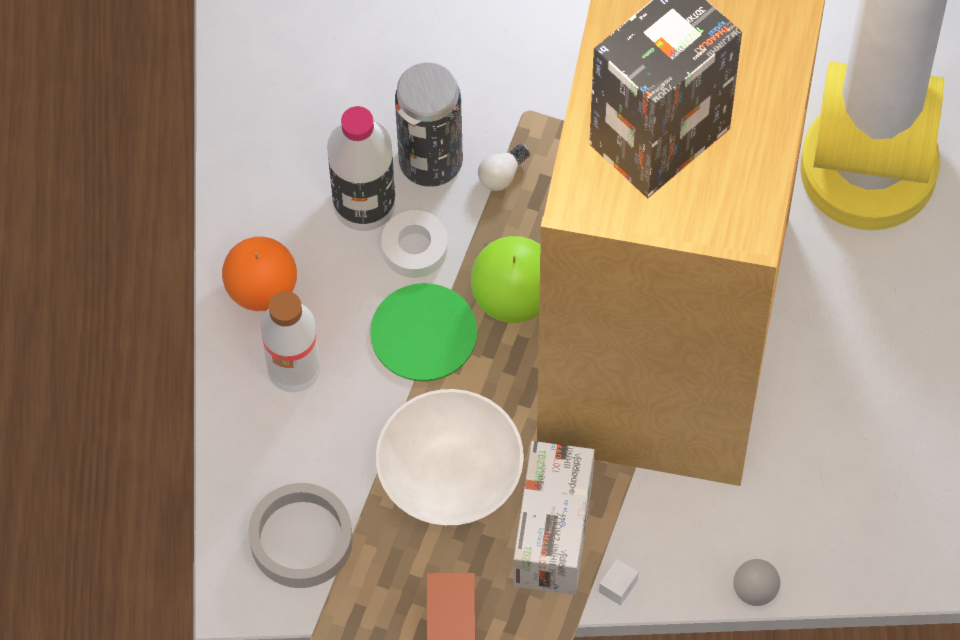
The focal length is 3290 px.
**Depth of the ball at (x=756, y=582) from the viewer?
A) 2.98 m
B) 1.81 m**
A)

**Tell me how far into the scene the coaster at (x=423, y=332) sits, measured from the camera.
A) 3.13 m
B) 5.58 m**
A)

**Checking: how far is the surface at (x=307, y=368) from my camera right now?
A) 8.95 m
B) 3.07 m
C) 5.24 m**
B)

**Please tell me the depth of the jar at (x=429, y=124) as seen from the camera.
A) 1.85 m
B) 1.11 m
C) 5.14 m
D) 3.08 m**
D)

